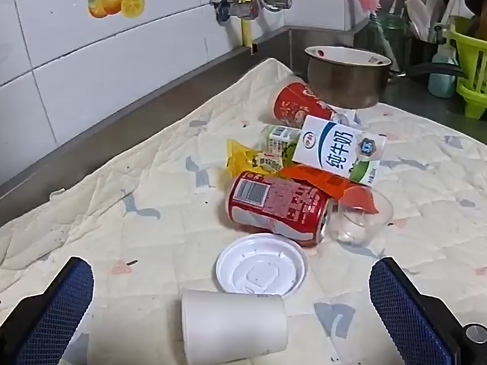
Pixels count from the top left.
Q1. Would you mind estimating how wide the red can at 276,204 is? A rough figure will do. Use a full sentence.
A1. A grasp on the red can at 276,204 requires a jaw opening of about 60 mm.

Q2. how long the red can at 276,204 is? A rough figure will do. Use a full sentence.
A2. Based on the photo, the length of the red can at 276,204 is estimated at 113 mm.

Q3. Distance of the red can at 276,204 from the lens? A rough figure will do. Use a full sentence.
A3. From the viewpoint of this photo, the red can at 276,204 is 364 mm away.

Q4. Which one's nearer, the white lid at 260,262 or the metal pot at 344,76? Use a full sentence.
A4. Comparing the white lid at 260,262 and the metal pot at 344,76, the smaller distance from the camera belongs to the white lid.

